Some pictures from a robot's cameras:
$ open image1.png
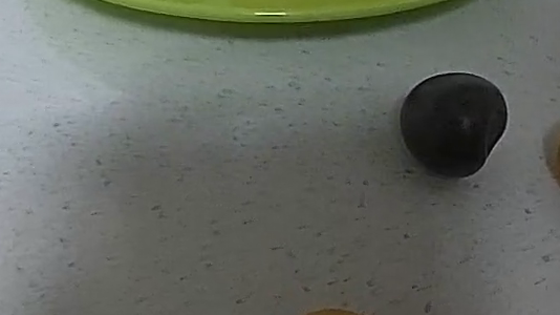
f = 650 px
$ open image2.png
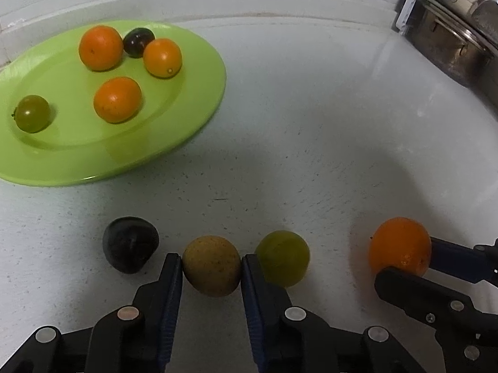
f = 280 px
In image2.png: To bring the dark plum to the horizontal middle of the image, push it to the right.
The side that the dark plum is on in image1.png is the right.
